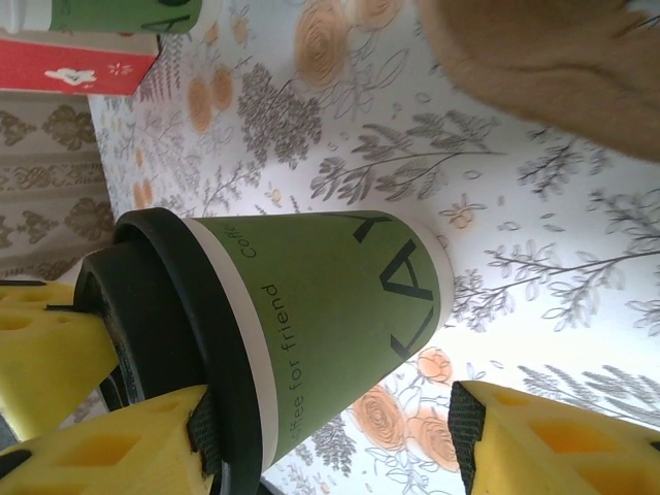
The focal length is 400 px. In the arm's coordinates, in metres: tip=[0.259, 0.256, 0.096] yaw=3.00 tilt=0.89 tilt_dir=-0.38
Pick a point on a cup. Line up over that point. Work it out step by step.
Cup: at (330, 309)
Going straight down, the gripper lands at: (516, 304)
Offset right in the image ~ -0.018 m
Offset up in the image ~ 0.014 m
Image right, in the arm's axes = (cos(yaw), sin(yaw)) = (cos(3.00), sin(3.00)) = (-0.990, 0.141)
Image up, in the arm's axes = (-sin(yaw), cos(yaw)) = (-0.141, -0.990)
Move = offset right * image right + offset up * image up = -0.018 * (-0.990, 0.141) + 0.014 * (-0.141, -0.990) = (0.016, -0.016) m
Target = tip + move = (0.259, 0.256) + (0.016, -0.016) = (0.275, 0.240) m
Length of the move = sqrt(0.016**2 + (-0.016)**2) = 0.023 m
Already lined up (within 0.02 m)? 0.023 >= 0.02, so no
